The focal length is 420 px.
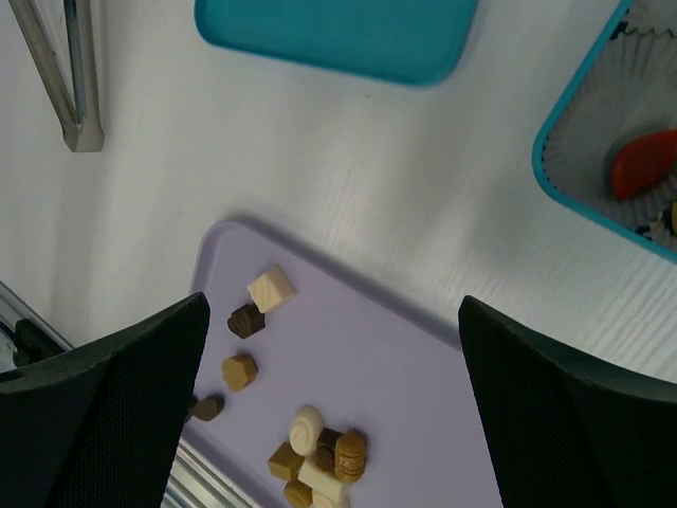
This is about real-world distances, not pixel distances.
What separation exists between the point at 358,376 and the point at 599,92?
216mm

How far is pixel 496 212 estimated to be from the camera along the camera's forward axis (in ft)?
0.749

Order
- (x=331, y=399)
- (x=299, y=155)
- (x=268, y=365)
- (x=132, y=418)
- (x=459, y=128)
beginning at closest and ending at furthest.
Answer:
(x=132, y=418) < (x=459, y=128) < (x=299, y=155) < (x=331, y=399) < (x=268, y=365)

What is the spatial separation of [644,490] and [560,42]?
0.670ft

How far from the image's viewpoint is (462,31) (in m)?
0.217

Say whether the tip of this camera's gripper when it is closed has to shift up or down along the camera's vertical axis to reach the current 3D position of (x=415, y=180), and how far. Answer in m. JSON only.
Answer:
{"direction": "up", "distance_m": 0.061}

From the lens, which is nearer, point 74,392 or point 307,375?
point 74,392

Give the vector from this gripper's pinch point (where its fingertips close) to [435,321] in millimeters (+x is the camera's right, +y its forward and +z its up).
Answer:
(62, 106, -24)

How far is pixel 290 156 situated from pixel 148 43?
0.154m

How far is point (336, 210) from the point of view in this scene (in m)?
0.272

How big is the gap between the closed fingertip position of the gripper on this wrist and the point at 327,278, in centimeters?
13.4

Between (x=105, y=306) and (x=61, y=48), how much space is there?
0.240 meters

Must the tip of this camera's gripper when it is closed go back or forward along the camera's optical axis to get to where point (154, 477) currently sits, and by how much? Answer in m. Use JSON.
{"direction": "back", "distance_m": 0.042}

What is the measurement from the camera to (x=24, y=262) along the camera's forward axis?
0.464 m

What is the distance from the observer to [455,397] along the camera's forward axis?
0.846ft

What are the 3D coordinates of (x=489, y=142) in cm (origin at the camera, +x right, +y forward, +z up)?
(8.1, 22.3, 6.0)

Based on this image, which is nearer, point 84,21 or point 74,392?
point 74,392

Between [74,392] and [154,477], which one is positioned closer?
[74,392]

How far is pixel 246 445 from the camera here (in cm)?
35.1

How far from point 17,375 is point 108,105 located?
1.119ft

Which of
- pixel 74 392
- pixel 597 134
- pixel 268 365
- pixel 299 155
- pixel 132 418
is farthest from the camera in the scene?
pixel 268 365

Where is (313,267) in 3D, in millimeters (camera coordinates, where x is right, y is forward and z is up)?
(-18, 286, -9)

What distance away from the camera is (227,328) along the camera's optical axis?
1.096 ft

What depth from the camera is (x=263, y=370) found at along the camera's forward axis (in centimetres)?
32.6

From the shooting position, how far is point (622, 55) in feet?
0.566

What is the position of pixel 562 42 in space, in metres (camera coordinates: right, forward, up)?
(0.108, 0.199, 0.102)

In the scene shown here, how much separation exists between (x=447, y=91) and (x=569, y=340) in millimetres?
152
